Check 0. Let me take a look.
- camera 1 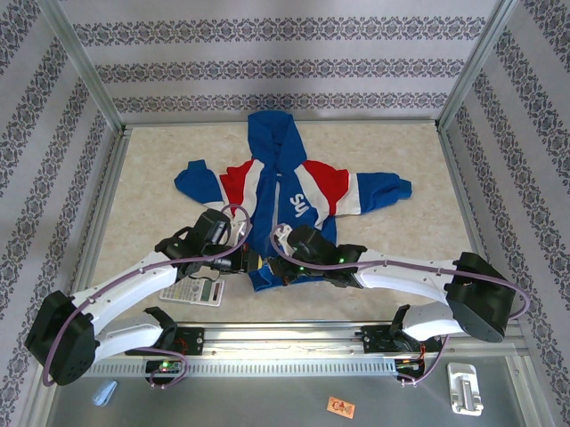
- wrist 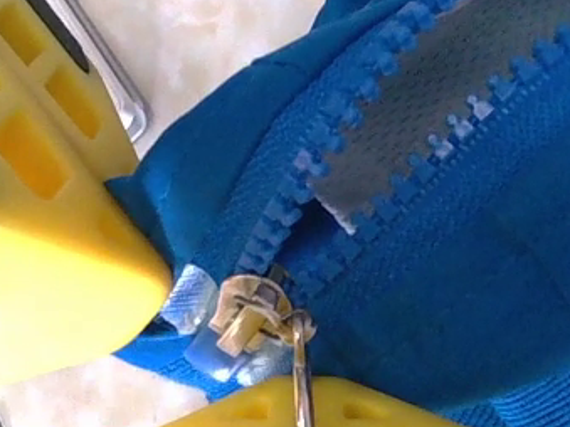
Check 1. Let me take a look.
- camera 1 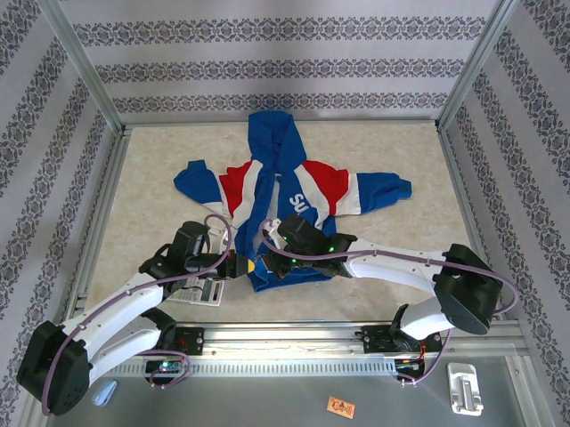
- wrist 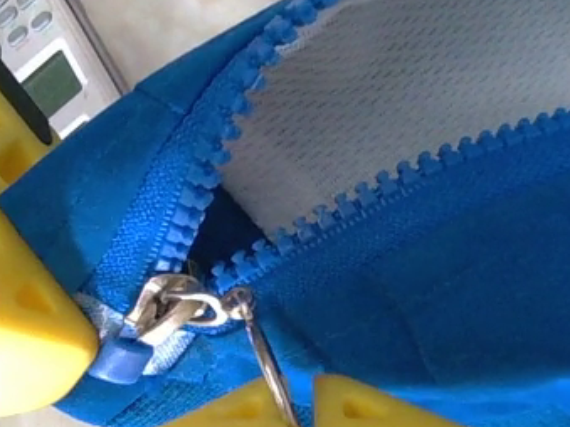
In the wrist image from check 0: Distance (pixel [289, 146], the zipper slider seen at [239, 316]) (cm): 3
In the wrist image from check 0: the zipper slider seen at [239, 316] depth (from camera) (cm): 10
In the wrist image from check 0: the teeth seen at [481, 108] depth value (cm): 12
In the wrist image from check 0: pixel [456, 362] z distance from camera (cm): 12
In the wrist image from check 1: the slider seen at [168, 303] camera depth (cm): 10
